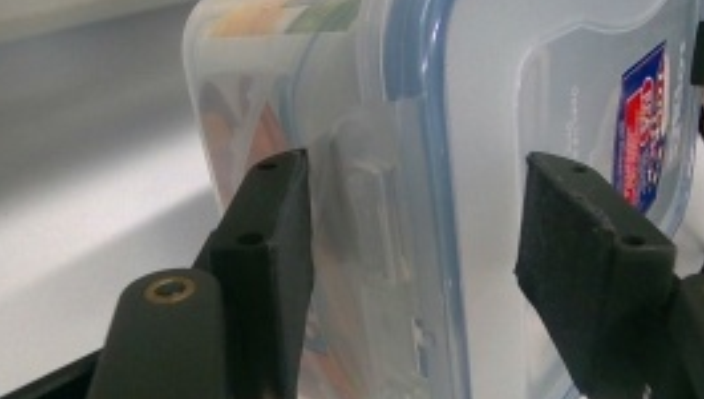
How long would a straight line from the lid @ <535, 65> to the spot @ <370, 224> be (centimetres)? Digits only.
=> 5.6
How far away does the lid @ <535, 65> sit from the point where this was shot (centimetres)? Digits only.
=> 13.2
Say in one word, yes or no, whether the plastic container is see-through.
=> Yes
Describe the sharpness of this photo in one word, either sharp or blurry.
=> Blurry
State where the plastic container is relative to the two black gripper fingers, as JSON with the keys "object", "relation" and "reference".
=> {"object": "plastic container", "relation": "between", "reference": "black gripper fingers"}
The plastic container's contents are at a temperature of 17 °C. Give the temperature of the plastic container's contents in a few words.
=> 17 °C
